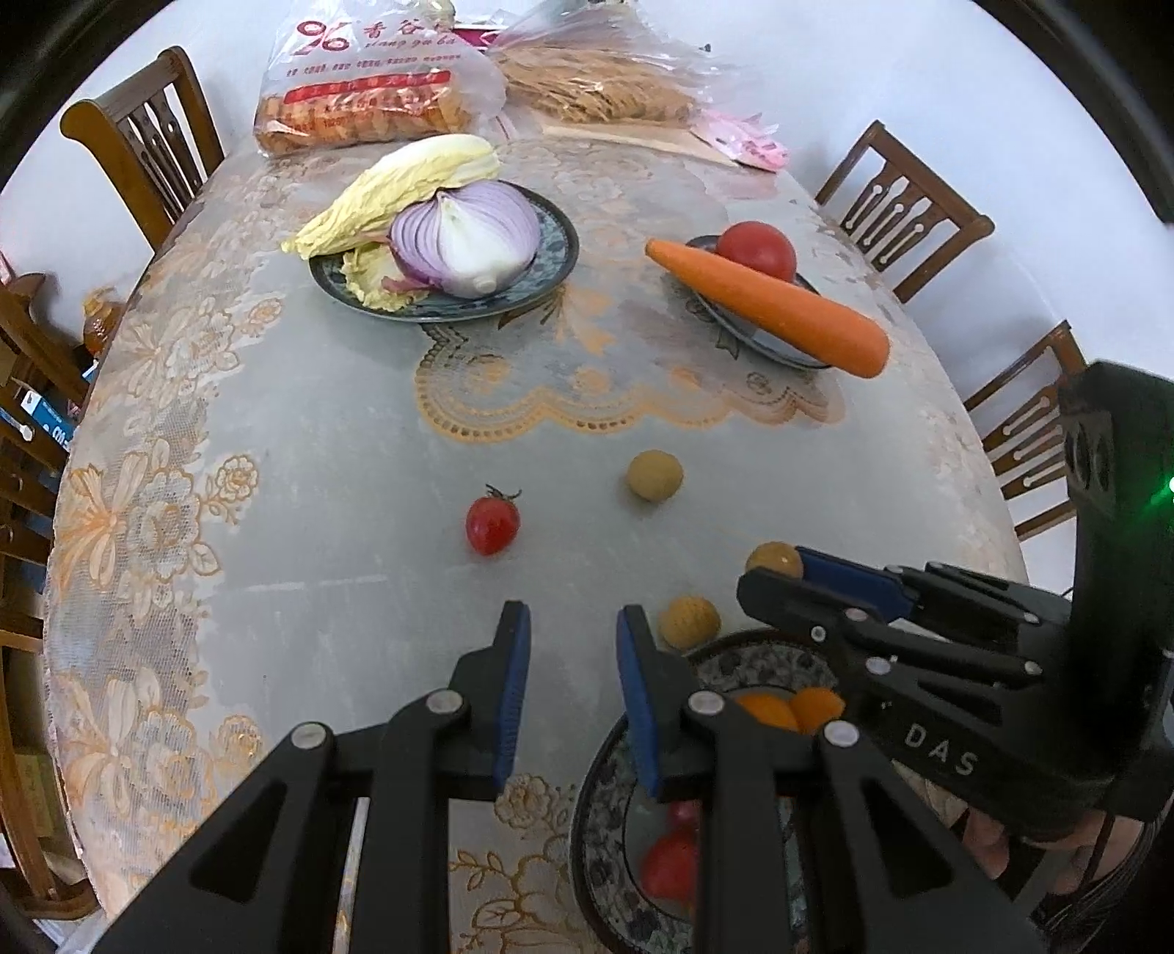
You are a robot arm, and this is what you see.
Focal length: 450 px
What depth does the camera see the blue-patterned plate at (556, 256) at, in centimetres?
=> Around 26.4 centimetres.
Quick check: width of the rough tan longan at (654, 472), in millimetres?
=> Around 25 millimetres.
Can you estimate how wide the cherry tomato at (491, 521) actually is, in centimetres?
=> Around 2.2 centimetres.
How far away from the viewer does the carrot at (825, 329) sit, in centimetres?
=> Around 24.2 centimetres.
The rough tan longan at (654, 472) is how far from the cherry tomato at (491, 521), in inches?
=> Around 3.1 inches.
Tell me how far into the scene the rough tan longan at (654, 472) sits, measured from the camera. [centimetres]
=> Around 20.4 centimetres.
